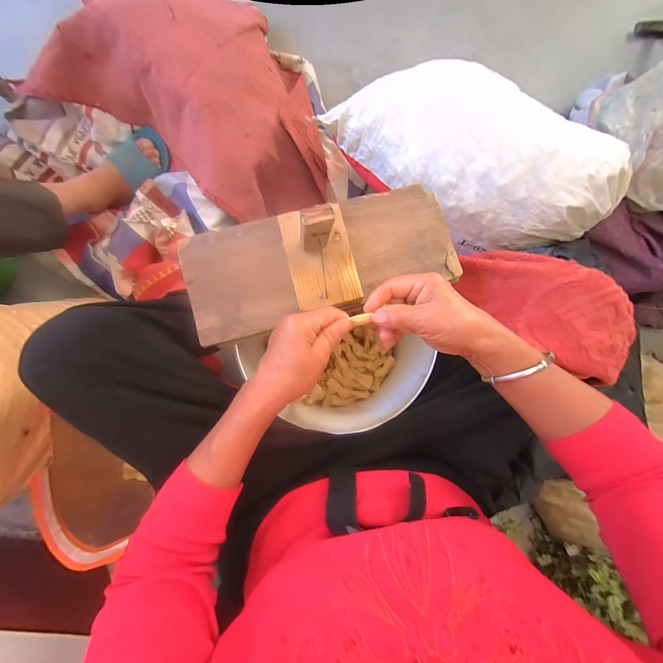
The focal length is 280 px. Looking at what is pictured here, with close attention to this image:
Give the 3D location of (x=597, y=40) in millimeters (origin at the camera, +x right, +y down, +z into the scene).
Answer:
(840, -918, 880)

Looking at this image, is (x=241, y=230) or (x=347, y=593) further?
(x=241, y=230)

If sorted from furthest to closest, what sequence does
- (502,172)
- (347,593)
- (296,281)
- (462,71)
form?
1. (462,71)
2. (502,172)
3. (296,281)
4. (347,593)

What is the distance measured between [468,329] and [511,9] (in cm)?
122.9

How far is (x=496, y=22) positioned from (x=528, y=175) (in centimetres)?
81.5

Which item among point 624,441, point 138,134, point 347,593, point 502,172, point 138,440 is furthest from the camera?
point 138,134

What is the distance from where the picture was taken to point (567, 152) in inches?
18.61

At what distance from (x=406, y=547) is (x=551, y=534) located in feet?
2.236

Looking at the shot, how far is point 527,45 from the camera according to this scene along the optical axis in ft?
2.878

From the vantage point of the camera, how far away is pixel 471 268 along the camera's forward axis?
0.481 m

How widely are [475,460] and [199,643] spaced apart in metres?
0.355

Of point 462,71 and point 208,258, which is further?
point 462,71

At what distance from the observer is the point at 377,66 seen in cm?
83.4

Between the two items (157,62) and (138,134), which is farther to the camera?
(138,134)

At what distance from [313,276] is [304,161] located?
1.392 ft

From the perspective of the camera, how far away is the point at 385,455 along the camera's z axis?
0.364 m

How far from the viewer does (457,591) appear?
0.211m

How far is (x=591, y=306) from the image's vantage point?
0.348 metres

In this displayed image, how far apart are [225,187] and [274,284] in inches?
12.36

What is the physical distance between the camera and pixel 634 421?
26.3 centimetres

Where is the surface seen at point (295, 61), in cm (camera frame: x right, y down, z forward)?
(-9.1, -68.3, 70.5)

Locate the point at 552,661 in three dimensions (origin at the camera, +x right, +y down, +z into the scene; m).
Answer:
(0.132, 0.197, 0.166)

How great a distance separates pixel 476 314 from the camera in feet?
0.870
